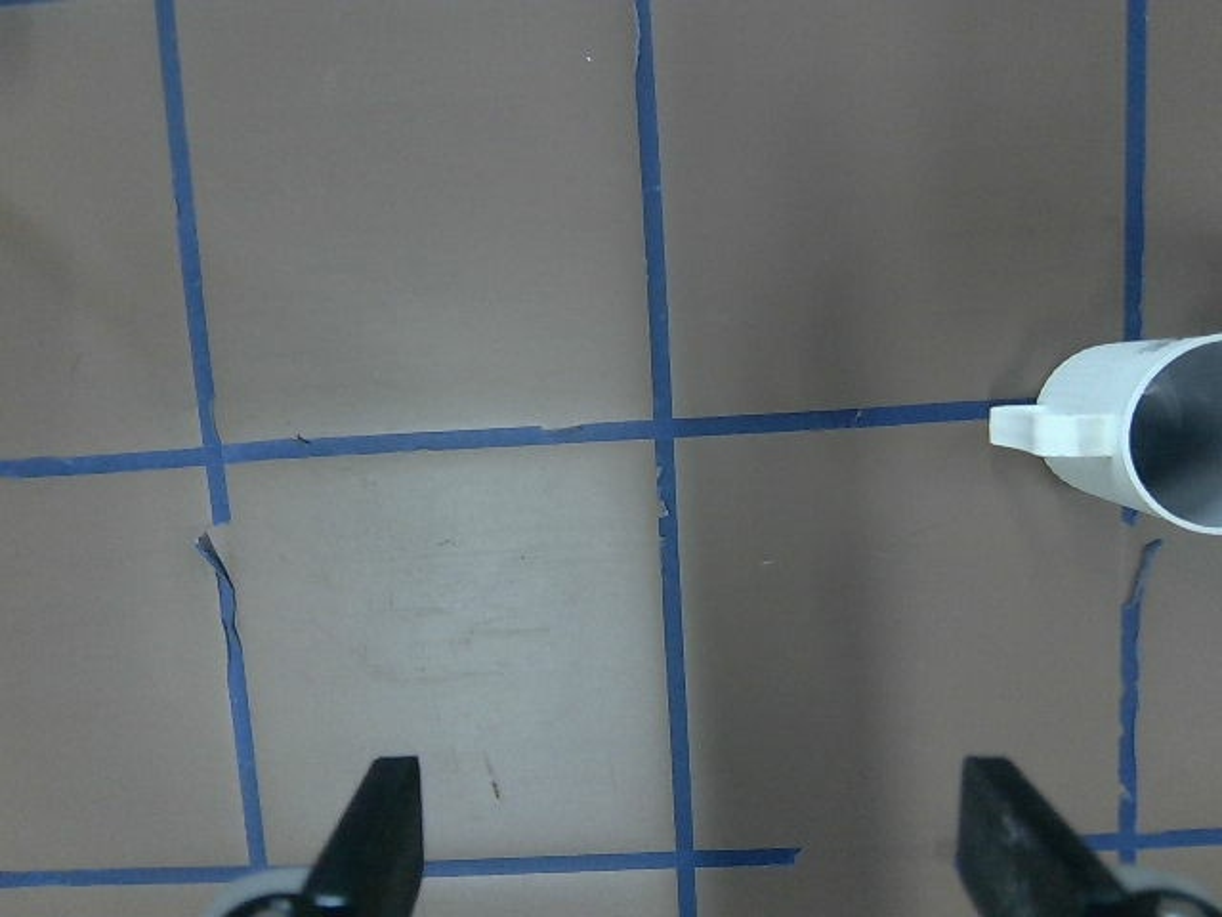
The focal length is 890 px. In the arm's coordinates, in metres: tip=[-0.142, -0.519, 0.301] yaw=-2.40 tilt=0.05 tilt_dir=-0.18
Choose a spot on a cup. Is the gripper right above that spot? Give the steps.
Cup: at (1127, 419)
Going straight down, the gripper lands at: (660, 525)
Gap right in the image ≈ 0.188 m
Gap up in the image ≈ 0.056 m
Image right, in the arm's axes = (cos(yaw), sin(yaw)) = (cos(-2.40), sin(-2.40)) = (-0.737, -0.675)
Image up, in the arm's axes = (-sin(yaw), cos(yaw)) = (0.675, -0.737)
Move = gap right × image right + gap up × image up = 0.188 × (-0.737, -0.675) + 0.056 × (0.675, -0.737) = (-0.101, -0.168) m
Goal = tip + move = (-0.142, -0.519) + (-0.101, -0.168) = (-0.243, -0.687) m
Distance to move = √((-0.101)² + (-0.168)²) = 0.196 m
Lined up (within 0.02 m)? 0.196 ≥ 0.02, so no
